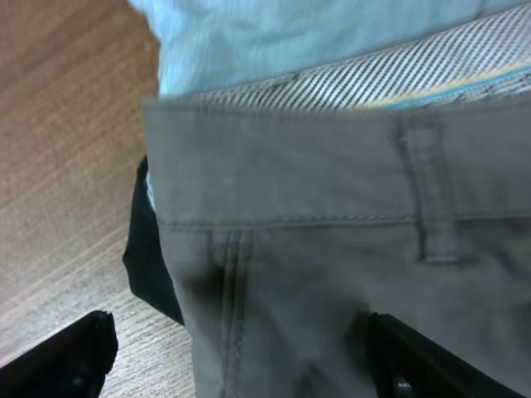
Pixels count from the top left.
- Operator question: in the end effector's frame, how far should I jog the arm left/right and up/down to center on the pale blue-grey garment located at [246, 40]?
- 0.1 inches right, 2.7 inches up
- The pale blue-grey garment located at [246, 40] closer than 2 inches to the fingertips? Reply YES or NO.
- NO
